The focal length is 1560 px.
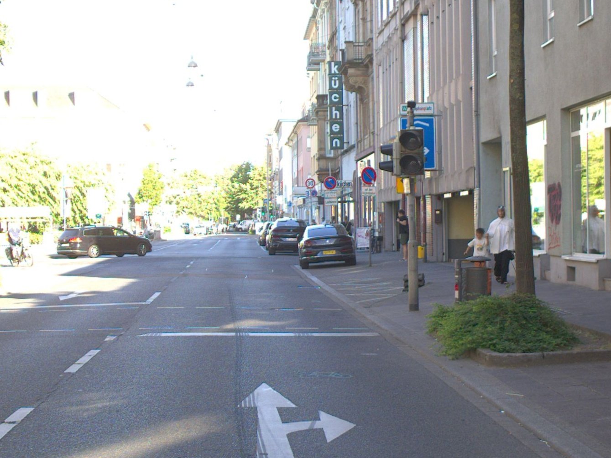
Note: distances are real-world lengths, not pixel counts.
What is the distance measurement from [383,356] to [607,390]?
4.70m

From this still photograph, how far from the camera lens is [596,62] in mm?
27663

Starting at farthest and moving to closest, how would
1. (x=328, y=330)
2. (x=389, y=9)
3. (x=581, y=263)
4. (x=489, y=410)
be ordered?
(x=389, y=9)
(x=581, y=263)
(x=328, y=330)
(x=489, y=410)

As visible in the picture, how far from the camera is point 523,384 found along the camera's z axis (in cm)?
1406

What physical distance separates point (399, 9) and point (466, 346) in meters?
48.0

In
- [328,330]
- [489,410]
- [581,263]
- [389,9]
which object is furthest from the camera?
[389,9]

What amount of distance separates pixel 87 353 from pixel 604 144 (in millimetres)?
13092

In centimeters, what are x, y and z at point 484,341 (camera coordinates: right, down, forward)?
(185, 115, 1616)

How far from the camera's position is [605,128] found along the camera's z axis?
27.8 m

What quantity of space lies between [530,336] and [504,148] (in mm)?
22639

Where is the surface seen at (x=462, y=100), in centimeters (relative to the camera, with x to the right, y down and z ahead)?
(450, -368, 4520)

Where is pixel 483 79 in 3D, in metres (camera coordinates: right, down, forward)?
(4.78, -4.01, 42.29)

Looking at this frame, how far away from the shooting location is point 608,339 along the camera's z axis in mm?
17522

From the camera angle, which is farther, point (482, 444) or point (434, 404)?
point (434, 404)

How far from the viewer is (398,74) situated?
64718 mm

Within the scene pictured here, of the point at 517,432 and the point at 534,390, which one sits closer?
the point at 517,432

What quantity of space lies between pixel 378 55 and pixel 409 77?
1247 centimetres

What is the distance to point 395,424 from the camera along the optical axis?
11.6m

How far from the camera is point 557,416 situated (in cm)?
1190

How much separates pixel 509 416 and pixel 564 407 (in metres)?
0.56

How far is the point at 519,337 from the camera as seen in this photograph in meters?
16.4

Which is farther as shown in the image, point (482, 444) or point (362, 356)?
point (362, 356)

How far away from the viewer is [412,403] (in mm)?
13098
